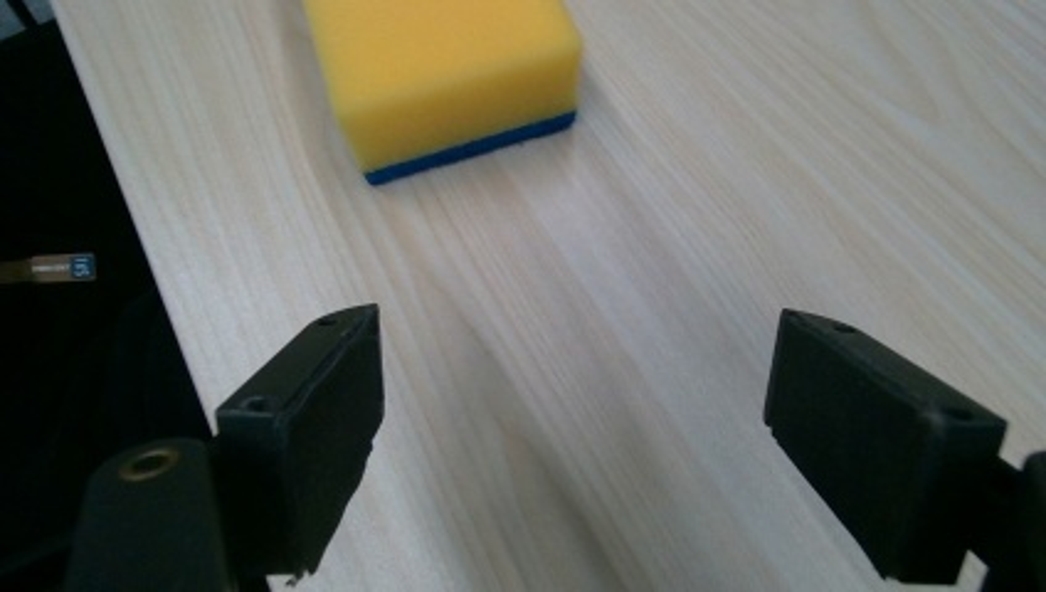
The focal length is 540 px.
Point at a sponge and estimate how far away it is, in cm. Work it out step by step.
Location: (447, 70)
Edge pixels: (328, 96), (576, 30)
Apparent span = √((576 - 328)² + (96 - 30)²) = 257 px
True span ≈ 6.8 cm
Distance = focal length × true span / apparent span = 540 × 6.8 / 257 = 14.3 cm
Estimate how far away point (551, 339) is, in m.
0.149
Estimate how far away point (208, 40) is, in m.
0.188
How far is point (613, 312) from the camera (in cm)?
15.1
